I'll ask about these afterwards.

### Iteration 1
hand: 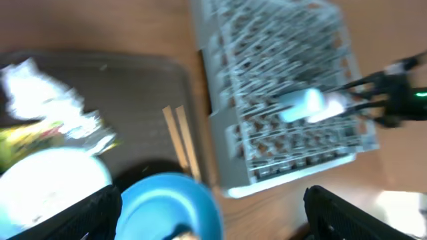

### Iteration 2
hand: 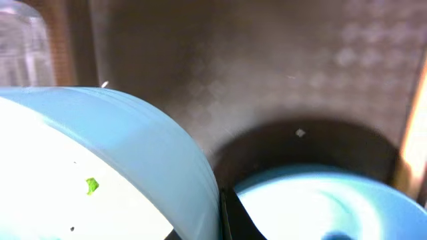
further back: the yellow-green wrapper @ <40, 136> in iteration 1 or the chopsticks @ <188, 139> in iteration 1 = chopsticks

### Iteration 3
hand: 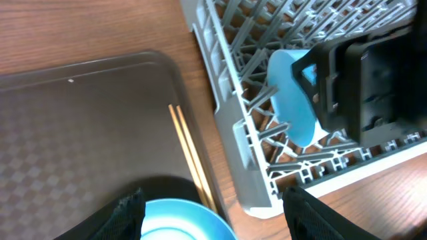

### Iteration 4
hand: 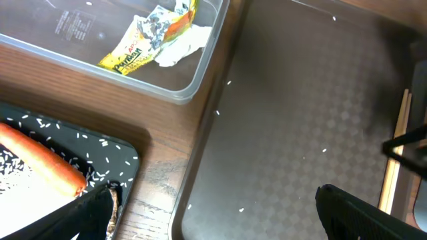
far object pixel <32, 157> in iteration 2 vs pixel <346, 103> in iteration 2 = pixel <346, 103> in iteration 2
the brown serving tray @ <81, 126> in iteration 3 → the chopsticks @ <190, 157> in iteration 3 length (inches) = 6.3
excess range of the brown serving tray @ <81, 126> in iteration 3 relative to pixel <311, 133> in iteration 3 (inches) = 3.0
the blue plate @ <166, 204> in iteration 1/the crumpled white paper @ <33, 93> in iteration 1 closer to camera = crumpled white paper
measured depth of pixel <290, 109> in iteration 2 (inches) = 7.1
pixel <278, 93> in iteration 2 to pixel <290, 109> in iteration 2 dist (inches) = 0.7
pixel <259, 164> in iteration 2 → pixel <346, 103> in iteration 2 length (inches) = 3.5
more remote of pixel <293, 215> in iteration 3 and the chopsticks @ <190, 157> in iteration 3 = chopsticks @ <190, 157> in iteration 3
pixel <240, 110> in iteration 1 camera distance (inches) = 15.1
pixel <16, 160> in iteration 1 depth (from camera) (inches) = 11.1
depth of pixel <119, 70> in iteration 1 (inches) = 15.2
